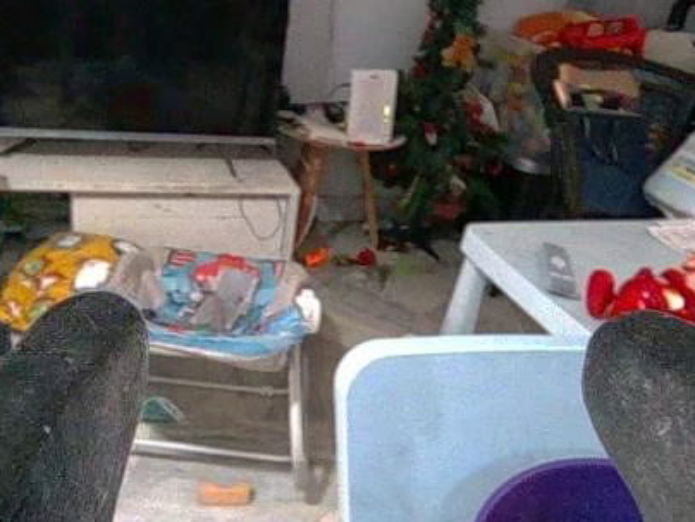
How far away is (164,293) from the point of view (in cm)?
142.2

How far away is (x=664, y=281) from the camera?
0.979 meters

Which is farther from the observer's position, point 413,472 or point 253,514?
point 253,514

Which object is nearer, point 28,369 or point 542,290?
point 28,369

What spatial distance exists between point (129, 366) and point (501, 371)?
50.5 centimetres

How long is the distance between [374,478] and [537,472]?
13.7cm

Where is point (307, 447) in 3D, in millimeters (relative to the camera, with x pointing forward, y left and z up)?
(1332, 79, -357)

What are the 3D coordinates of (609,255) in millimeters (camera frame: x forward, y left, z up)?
(1228, -453, 8)

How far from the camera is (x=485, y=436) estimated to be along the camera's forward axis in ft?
1.914

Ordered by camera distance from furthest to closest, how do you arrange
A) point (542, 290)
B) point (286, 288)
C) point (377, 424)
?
point (286, 288)
point (542, 290)
point (377, 424)

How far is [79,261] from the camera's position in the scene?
1.462m

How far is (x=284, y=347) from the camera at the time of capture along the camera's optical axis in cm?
108.2

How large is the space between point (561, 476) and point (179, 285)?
3.520ft

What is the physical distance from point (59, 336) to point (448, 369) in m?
0.492

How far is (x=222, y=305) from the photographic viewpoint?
143.2cm

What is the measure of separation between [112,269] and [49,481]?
1246 millimetres

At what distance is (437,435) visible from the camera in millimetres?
572

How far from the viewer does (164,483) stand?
119.9 cm

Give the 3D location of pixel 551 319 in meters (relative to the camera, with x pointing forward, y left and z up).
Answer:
(1.027, -0.295, -0.085)

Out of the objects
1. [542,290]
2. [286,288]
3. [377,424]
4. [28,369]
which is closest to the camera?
[28,369]

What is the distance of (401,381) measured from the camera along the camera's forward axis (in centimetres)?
54.9

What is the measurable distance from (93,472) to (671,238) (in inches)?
56.29
